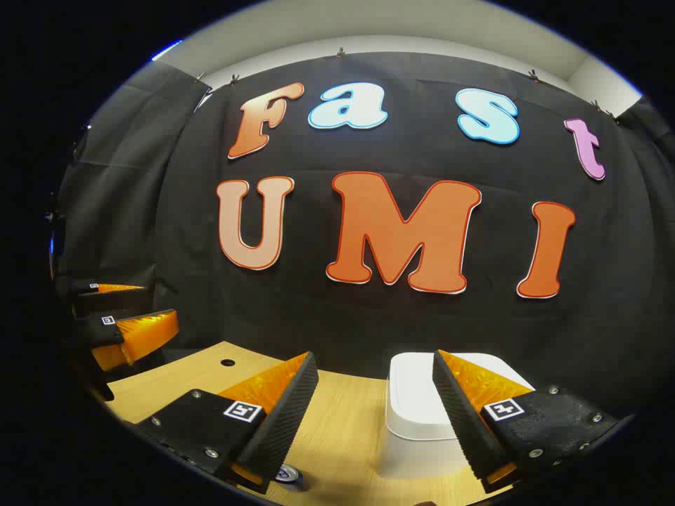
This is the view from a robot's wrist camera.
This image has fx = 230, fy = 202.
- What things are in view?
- Gripper fingers, wooden table, white container, colourful letters, black backdrop, small can-like object.
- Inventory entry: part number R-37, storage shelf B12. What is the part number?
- The part number is R-37.
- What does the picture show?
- A fisheye view past two black and orange gripper fingers shows a light wooden table with a white container, in front of a black backdrop with colourful letters spelling "Fast UMI".
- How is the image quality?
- The image is fairly clear and evenly lit, with strong fisheye distortion and dark corners.
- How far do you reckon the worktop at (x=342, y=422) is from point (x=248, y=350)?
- Roughly 46 centimeters.
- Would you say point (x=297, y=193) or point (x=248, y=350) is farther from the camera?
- Point (x=248, y=350).
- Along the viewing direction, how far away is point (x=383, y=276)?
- Roughly 54 centimeters.
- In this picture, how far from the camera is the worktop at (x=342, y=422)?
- Roughly 40 centimeters.
